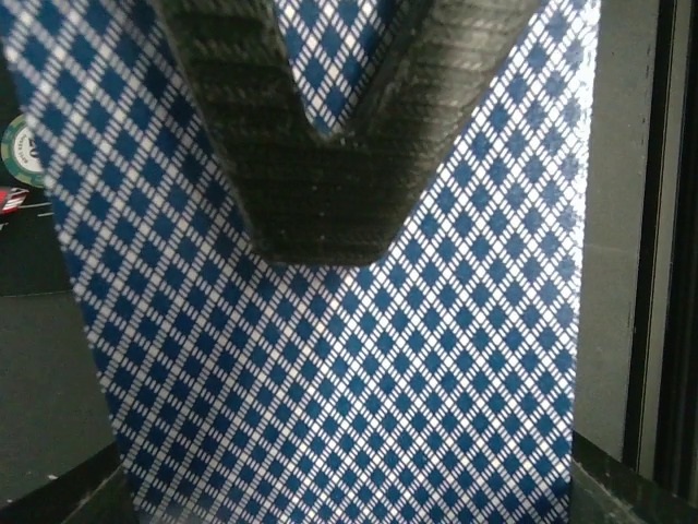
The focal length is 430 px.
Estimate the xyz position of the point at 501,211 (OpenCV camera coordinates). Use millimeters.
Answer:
(19, -7, 54)

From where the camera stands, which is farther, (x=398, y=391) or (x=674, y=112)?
(x=674, y=112)

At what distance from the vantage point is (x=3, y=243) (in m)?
0.242

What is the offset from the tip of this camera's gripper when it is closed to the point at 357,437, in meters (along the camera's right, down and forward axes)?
(0.000, -0.009, -0.036)

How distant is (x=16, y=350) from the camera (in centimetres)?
24.2

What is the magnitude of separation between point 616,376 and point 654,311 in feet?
0.133

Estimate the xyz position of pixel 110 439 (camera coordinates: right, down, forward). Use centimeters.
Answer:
(-13.5, 9.8, 23.9)

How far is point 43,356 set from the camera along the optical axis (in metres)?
0.241

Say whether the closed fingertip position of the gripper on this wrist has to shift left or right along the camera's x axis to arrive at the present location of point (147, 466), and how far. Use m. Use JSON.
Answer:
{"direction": "left", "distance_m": 0.029}

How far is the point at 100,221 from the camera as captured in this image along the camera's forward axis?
0.052 m

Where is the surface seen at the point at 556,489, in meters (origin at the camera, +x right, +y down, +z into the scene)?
(0.030, 0.033, 0.062)

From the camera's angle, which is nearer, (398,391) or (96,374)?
(398,391)

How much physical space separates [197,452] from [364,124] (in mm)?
49

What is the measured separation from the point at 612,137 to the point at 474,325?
22.2 cm

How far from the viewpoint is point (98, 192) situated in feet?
0.168

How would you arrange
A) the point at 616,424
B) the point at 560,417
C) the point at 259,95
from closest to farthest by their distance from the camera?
1. the point at 259,95
2. the point at 560,417
3. the point at 616,424

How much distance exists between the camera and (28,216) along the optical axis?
241 mm

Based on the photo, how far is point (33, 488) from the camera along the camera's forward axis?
24.1 centimetres

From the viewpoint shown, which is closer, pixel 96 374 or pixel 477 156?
pixel 477 156

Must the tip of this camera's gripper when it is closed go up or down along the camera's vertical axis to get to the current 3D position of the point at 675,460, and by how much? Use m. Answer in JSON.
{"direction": "down", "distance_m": 0.072}

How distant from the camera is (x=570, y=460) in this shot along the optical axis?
0.203 feet

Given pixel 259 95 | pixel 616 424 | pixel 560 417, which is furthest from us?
pixel 616 424

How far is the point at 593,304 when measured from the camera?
0.226m

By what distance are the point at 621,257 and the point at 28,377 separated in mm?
335

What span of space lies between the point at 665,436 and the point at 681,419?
12mm

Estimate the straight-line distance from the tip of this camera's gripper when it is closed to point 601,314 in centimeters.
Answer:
18.6
